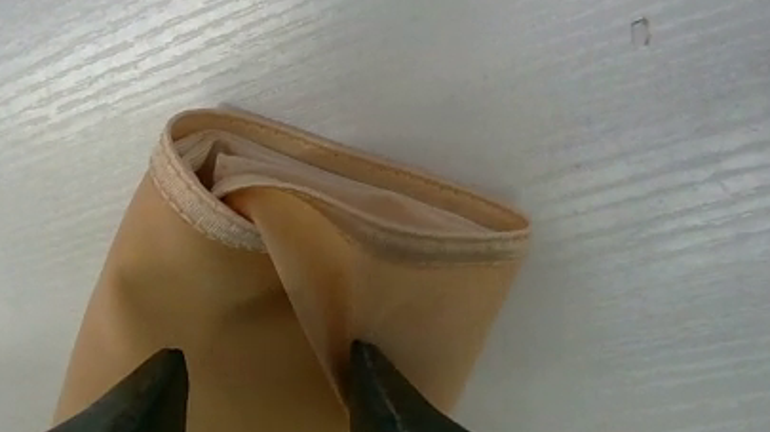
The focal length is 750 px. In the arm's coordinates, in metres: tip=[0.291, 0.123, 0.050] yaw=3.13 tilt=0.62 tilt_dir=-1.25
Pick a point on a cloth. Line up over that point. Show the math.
Cloth: pixel (274, 244)
Spot straight below the gripper: (284, 338)
Error right in the image ≈ 0.002 m
Error up in the image ≈ 0.024 m
Image right, in the arm's axes = (cos(yaw), sin(yaw)) = (cos(3.13), sin(3.13)) = (-1.000, 0.012)
Image up, in the arm's axes = (-sin(yaw), cos(yaw)) = (-0.012, -1.000)
Move = error right × image right + error up × image up = 0.002 × (-1.000, 0.012) + 0.024 × (-0.012, -1.000) = (-0.002, -0.024) m
Goal = tip + move = (0.291, 0.123) + (-0.002, -0.024) = (0.289, 0.099) m
Distance to move = √((-0.002)² + (-0.024)²) = 0.024 m
Already lined up (within 0.02 m)? 0.024 ≥ 0.02, so no
